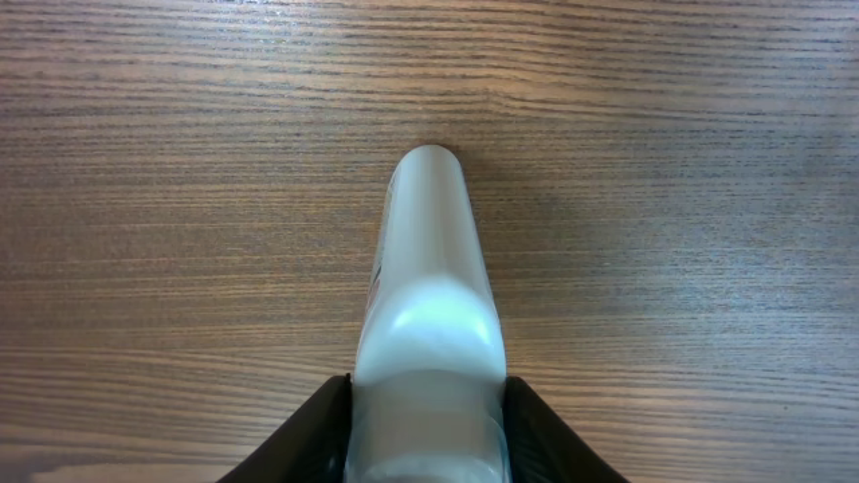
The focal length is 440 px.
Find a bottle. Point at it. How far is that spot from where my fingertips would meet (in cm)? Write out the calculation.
Where the fingertips would meet: at (427, 396), depth ~ 9.5 cm
Bottle: at (431, 362), depth ~ 8.3 cm
Forward = object depth - fingertip depth = 8.3 - 9.5 = -1.2 cm
Right of the fingertips ~ 0.1 cm
Down from the fingertips ~ -1.1 cm
Total distance = sqrt(forward**2 + right**2 + down**2) = sqrt((-1.2)**2 + 0.1**2 + (-1.1)**2) = 1.6 cm
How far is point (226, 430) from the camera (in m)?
0.242
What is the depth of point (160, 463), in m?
0.258
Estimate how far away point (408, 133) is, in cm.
15.8
